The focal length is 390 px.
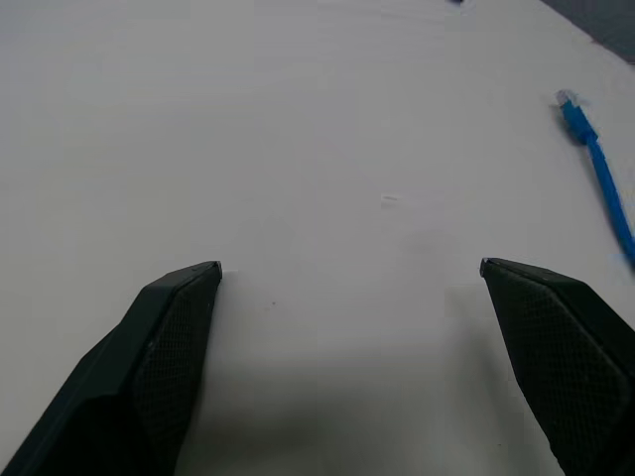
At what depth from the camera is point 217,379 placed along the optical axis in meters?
0.092

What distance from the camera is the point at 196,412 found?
8.7 cm

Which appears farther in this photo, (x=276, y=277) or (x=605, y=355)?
(x=276, y=277)

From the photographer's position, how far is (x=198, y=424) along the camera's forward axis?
0.281 ft

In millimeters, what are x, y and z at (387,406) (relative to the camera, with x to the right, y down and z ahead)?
(18, 41, 95)

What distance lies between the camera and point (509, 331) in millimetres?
87

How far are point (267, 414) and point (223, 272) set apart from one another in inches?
1.65

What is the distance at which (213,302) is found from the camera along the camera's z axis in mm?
103

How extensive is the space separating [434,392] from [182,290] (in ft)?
0.217

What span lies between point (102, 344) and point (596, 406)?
8.2cm

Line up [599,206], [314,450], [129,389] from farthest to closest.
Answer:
[599,206], [314,450], [129,389]

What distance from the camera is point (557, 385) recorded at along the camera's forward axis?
0.070 m

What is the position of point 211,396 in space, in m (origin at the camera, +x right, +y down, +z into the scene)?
(-0.023, 0.036, 0.090)

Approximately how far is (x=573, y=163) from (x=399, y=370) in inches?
5.27

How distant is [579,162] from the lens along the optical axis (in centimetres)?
17.1

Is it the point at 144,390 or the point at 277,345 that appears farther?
the point at 277,345

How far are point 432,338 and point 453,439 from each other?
25 mm

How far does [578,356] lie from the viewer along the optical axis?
64mm

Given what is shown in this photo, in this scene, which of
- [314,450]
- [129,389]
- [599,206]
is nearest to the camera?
[129,389]

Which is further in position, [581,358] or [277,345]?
[277,345]

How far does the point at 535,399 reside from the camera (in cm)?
7.6

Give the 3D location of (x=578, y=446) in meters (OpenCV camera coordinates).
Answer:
(0.044, 0.034, 0.064)
